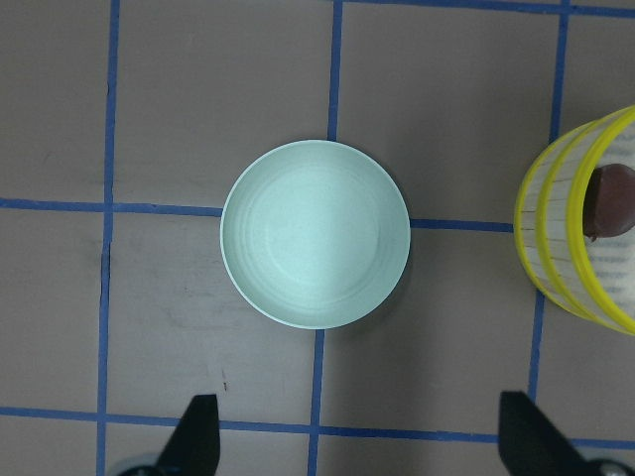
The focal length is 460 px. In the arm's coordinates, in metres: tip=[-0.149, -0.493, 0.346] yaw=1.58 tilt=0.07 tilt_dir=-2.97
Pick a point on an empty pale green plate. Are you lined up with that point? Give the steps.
Empty pale green plate: at (314, 246)
Going straight down, the gripper lands at: (335, 279)
Error right in the image ≈ -0.024 m
Error up in the image ≈ 0.037 m
Image right, in the arm's axes = (cos(yaw), sin(yaw)) = (cos(1.58), sin(1.58)) = (-0.009, 1.000)
Image up, in the arm's axes = (-sin(yaw), cos(yaw)) = (-1.000, -0.009)
Move = error right × image right + error up × image up = -0.024 × (-0.009, 1.000) + 0.037 × (-1.000, -0.009) = (-0.037, -0.024) m
Goal = tip + move = (-0.149, -0.493) + (-0.037, -0.024) = (-0.186, -0.517) m
Length of the move = √((-0.037)² + (-0.024)²) = 0.044 m
Lined up (within 0.02 m)? 0.044 ≥ 0.02, so no
